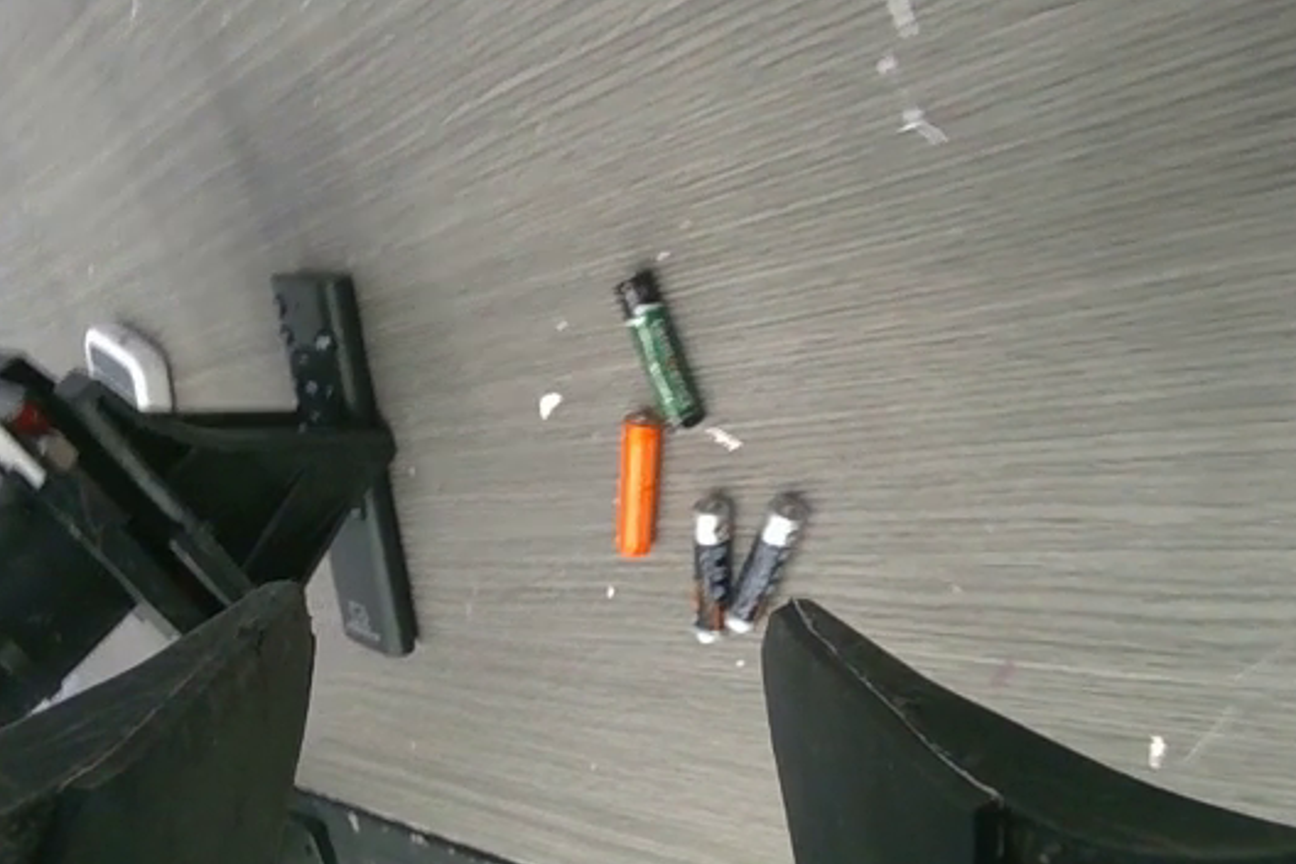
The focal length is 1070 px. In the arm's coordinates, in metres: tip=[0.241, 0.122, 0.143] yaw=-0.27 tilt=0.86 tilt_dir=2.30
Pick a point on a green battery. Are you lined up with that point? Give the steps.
Green battery: pixel (641, 300)
Spot straight below the gripper: (957, 372)
Offset right in the picture ≈ -0.085 m
Offset up in the picture ≈ -0.001 m
Picture right, in the arm's axes = (cos(yaw), sin(yaw)) = (cos(-0.27), sin(-0.27)) = (0.964, -0.267)
Picture up, in the arm's axes = (-sin(yaw), cos(yaw)) = (0.267, 0.964)
Move = offset right · picture right + offset up · picture up = -0.085 · (0.964, -0.267) + (-0.001) · (0.267, 0.964) = (-0.082, 0.022) m
Target = tip + move = (0.241, 0.122) + (-0.082, 0.022) = (0.159, 0.144) m
Length of the move = √((-0.082)² + 0.022²) = 0.085 m
Lined up (within 0.02 m)? 0.085 ≥ 0.02, so no
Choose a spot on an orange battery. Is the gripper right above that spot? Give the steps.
Orange battery: pixel (641, 428)
Spot straight below the gripper: (957, 372)
Offset right in the picture ≈ -0.083 m
Offset up in the picture ≈ -0.037 m
Picture right, in the arm's axes = (cos(yaw), sin(yaw)) = (cos(-0.27), sin(-0.27)) = (0.964, -0.267)
Picture up, in the arm's axes = (-sin(yaw), cos(yaw)) = (0.267, 0.964)
Move = offset right · picture right + offset up · picture up = -0.083 · (0.964, -0.267) + (-0.037) · (0.267, 0.964) = (-0.090, -0.014) m
Target = tip + move = (0.241, 0.122) + (-0.090, -0.014) = (0.151, 0.108) m
Length of the move = √((-0.090)² + (-0.014)²) = 0.091 m
Lined up (within 0.02 m)? 0.091 ≥ 0.02, so no
